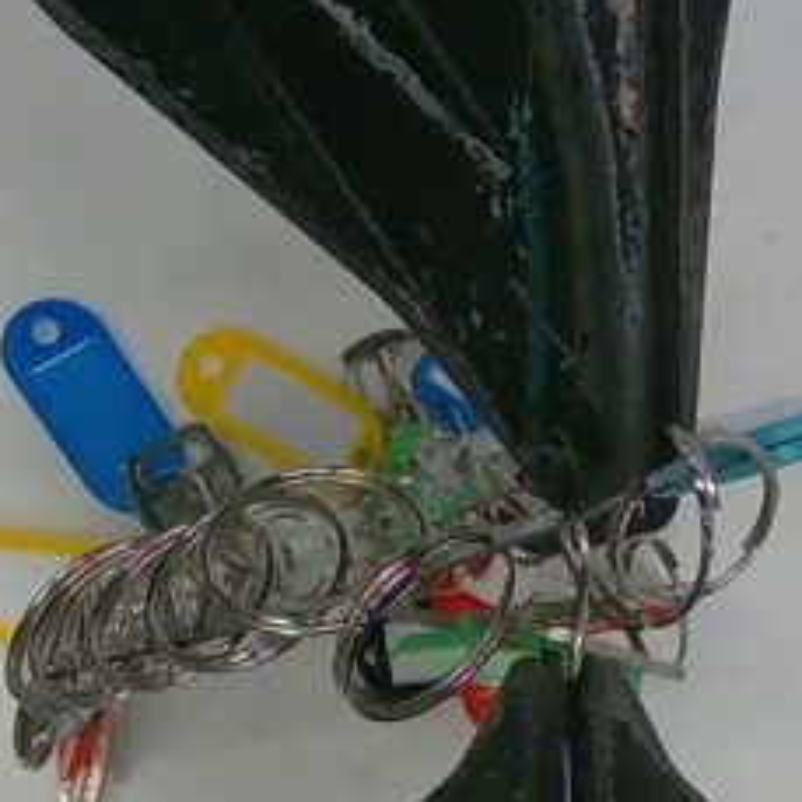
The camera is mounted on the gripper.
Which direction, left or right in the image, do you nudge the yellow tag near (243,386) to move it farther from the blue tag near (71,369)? Right.
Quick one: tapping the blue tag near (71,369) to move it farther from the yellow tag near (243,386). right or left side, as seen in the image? Right.
